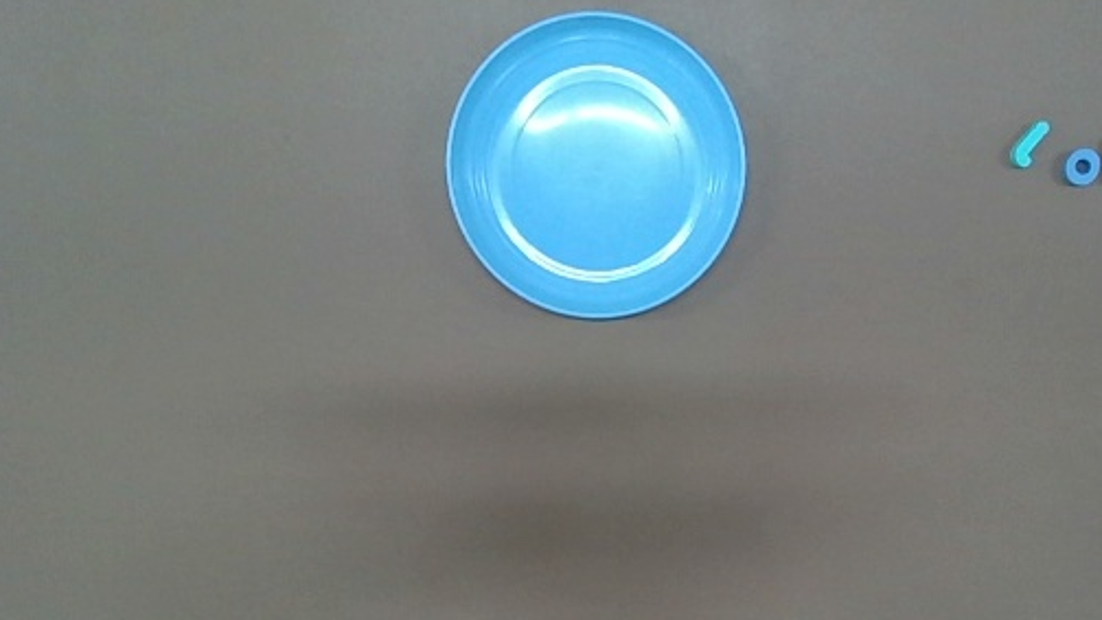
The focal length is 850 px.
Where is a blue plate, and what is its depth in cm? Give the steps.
Pixel: (597, 143)
Endpoints: (597, 14), (597, 316)
Size in the image = 316 − 14 = 302 px
Actual size ≈ 19.6 cm
Distance from the camera = focal length × actual size ÷ size in the image = 850 × 19.6 ÷ 302 = 55.2 cm
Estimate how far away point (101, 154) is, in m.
0.570
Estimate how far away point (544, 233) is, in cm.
58.4
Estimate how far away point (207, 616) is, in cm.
64.5
